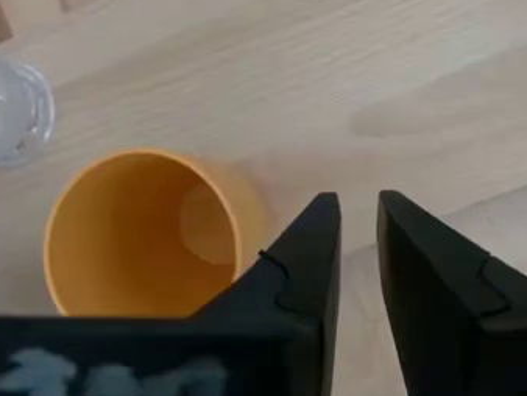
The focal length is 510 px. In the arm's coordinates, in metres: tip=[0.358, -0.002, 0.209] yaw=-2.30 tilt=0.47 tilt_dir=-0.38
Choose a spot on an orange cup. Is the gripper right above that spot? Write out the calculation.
Orange cup: at (144, 231)
Where the gripper would land: (380, 184)
Error right in the image ≈ -0.117 m
Error up in the image ≈ -0.024 m
Image right, in the arm's axes = (cos(yaw), sin(yaw)) = (cos(-2.30), sin(-2.30)) = (-0.666, -0.746)
Image up, in the arm's axes = (-sin(yaw), cos(yaw)) = (0.746, -0.666)
Move = error right × image right + error up × image up = -0.117 × (-0.666, -0.746) + (-0.024) × (0.746, -0.666) = (0.060, 0.103) m
Target = tip + move = (0.358, -0.002) + (0.060, 0.103) = (0.418, 0.101) m
Distance to move = √(0.060² + 0.103²) = 0.119 m
Lined up (within 0.02 m)? 0.119 ≥ 0.02, so no
